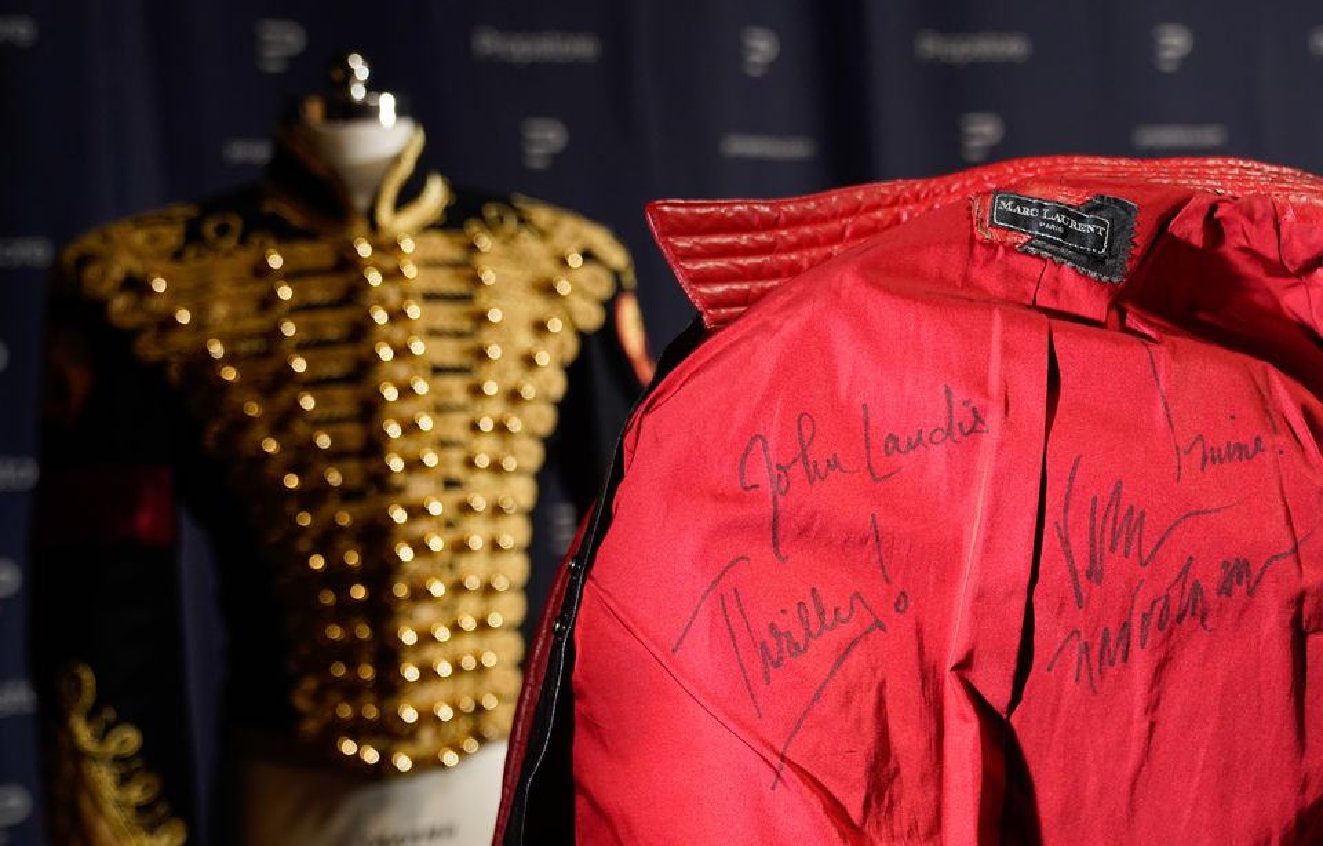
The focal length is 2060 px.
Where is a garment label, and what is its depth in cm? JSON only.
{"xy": [1071, 230], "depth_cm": 119.0}
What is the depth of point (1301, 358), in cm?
122.0
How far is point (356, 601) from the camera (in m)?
1.752
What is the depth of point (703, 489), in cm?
119.4
